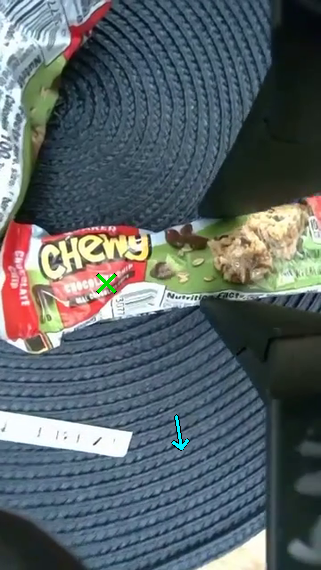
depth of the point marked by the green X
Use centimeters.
10.1 centimeters

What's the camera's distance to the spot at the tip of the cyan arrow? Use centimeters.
11.4 centimeters

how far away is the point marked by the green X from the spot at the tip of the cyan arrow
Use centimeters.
7.2 centimeters

